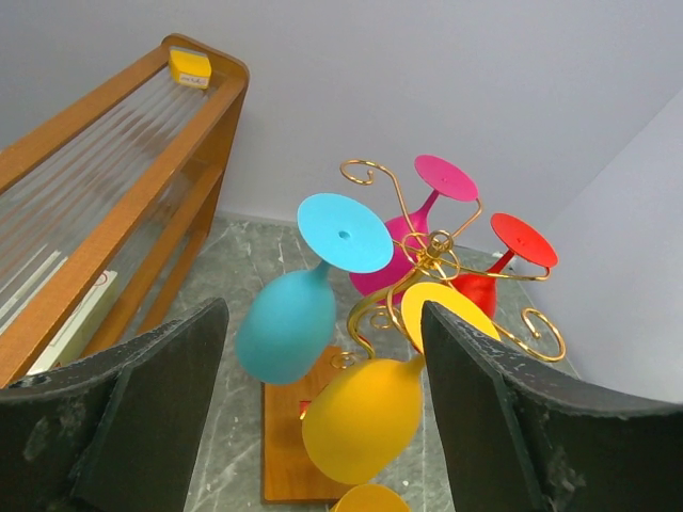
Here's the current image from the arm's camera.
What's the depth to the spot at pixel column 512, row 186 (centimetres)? 89.7
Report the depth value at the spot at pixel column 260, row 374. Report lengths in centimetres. 36.5
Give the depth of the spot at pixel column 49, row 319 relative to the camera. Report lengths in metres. 0.221
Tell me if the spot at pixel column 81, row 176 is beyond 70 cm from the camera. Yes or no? No.
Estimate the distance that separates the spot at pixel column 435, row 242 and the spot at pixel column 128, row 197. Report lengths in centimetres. 24.7
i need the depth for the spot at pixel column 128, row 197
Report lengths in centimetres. 31.4
